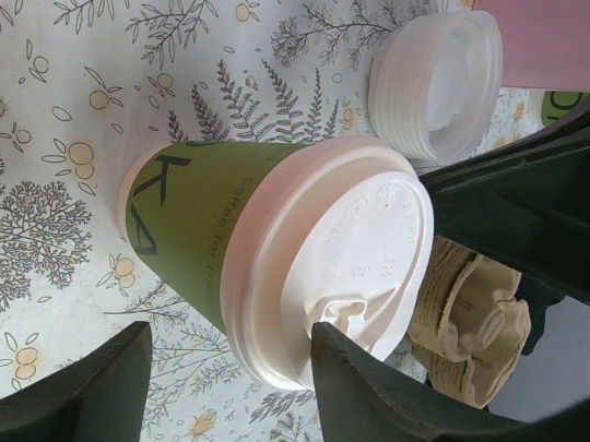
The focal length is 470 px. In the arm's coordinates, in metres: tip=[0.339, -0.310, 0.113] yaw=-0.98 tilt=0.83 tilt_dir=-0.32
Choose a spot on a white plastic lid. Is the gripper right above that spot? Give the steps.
White plastic lid: at (435, 76)
Spot straight below the gripper: (232, 325)
Error right in the image ≈ 0.210 m
Error up in the image ≈ 0.071 m
Image right, in the arm's axes = (cos(yaw), sin(yaw)) = (cos(-0.98), sin(-0.98)) = (0.557, -0.830)
Image up, in the arm's axes = (-sin(yaw), cos(yaw)) = (0.830, 0.557)
Move = error right · image right + error up · image up = 0.210 · (0.557, -0.830) + 0.071 · (0.830, 0.557) = (0.176, -0.135) m
New position = tip + move = (0.339, -0.310) + (0.176, -0.135) = (0.515, -0.445) m
Distance to move = √(0.176² + (-0.135)²) = 0.222 m
Lined up (within 0.02 m)? 0.222 ≥ 0.02, so no
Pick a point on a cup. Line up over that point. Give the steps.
Cup: at (280, 229)
Spot straight below the gripper: (232, 325)
Error right in the image ≈ 0.006 m
Error up in the image ≈ 0.034 m
Image right, in the arm's axes = (cos(yaw), sin(yaw)) = (cos(-0.98), sin(-0.98)) = (0.557, -0.830)
Image up, in the arm's axes = (-sin(yaw), cos(yaw)) = (0.830, 0.557)
Move = error right · image right + error up · image up = 0.006 · (0.557, -0.830) + 0.034 · (0.830, 0.557) = (0.032, 0.014) m
New position = tip + move = (0.339, -0.310) + (0.032, 0.014) = (0.371, -0.296) m
Distance to move = √(0.032² + 0.014²) = 0.035 m
Lined up already (within 0.02 m)? 0.035 ≥ 0.02, so no
